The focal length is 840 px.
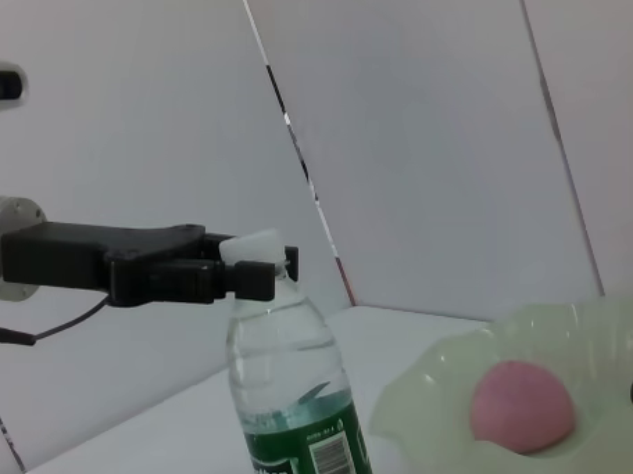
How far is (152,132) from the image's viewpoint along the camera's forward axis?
0.88 metres

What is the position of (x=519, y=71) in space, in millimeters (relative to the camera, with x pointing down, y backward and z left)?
(-121, -619, -149)

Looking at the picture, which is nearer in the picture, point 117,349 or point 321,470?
point 321,470

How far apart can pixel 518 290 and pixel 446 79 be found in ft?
0.63

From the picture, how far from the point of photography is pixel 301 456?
42.0 centimetres

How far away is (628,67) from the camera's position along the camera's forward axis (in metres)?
0.54

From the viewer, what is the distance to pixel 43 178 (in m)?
0.83

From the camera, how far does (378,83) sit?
2.553 feet

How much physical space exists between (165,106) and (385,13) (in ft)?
0.90

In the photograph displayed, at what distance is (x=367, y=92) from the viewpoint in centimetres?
79.9

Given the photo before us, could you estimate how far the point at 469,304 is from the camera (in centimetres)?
79.5

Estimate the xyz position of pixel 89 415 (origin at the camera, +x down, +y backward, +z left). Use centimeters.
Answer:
(18.1, -85.7, 22.9)

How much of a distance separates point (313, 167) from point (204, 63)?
6.30 inches

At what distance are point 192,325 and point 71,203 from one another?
17.8cm

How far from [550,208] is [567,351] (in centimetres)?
12.4

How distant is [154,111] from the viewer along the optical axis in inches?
34.80

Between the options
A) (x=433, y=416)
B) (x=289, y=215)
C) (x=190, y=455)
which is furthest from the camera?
(x=289, y=215)

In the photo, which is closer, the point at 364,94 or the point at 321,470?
the point at 321,470

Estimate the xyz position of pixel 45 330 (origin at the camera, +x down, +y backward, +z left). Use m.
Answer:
(0.093, -0.839, 0.266)

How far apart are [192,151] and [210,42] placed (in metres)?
0.12

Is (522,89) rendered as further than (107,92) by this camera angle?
No

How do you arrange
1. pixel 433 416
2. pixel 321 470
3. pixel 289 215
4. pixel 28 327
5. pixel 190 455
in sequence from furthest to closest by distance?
pixel 289 215, pixel 28 327, pixel 190 455, pixel 433 416, pixel 321 470

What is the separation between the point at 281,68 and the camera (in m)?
0.92
